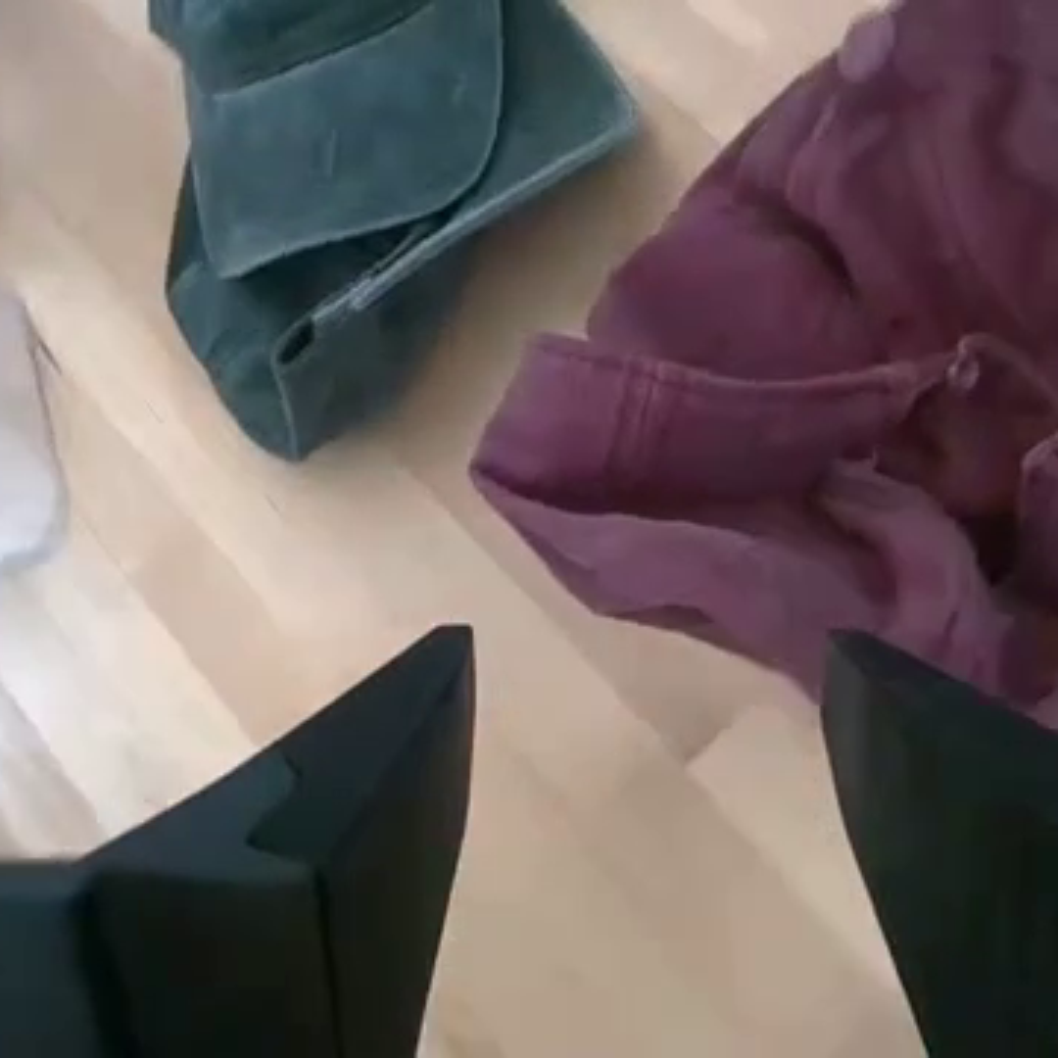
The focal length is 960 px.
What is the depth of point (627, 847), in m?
0.379
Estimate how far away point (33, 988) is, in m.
0.037
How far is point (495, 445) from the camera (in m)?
0.212
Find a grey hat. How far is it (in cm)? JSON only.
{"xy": [310, 327], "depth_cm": 35.4}
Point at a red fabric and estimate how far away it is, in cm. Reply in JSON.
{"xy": [903, 424], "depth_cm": 22.7}
